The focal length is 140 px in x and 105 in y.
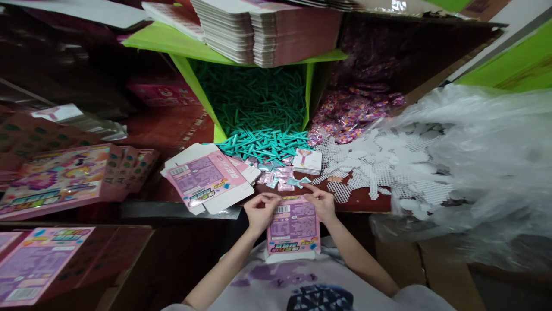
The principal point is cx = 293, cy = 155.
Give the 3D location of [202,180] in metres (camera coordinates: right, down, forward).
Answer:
(-0.274, 0.100, 0.410)

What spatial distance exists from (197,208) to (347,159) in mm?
509

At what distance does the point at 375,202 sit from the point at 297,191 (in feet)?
0.888

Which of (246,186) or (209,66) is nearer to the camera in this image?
(246,186)

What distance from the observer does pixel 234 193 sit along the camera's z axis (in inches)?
15.77

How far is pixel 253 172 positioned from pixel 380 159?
0.446 meters

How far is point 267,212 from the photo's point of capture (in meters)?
0.298

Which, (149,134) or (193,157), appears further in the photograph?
(149,134)

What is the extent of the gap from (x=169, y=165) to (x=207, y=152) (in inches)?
4.61

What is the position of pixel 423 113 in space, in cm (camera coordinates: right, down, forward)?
(39.2, -16.4, 41.7)

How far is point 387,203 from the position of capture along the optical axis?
0.476 m

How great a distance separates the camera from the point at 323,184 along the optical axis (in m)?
0.481

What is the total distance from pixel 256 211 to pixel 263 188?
0.162 metres

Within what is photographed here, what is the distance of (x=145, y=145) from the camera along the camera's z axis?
1.681 feet

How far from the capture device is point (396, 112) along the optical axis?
1.834 feet

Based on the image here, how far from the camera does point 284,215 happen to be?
32.9cm

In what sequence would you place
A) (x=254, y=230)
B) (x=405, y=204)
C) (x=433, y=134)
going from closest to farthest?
(x=254, y=230) → (x=405, y=204) → (x=433, y=134)

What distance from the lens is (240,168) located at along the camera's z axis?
453 millimetres

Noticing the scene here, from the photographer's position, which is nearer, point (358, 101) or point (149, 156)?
point (149, 156)

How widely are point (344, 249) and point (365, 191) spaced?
248 millimetres

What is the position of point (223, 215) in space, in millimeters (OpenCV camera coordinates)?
(-509, 578, 984)

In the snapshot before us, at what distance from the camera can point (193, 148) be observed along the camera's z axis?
1.570 ft

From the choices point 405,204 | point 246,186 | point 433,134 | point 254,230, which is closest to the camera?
point 254,230
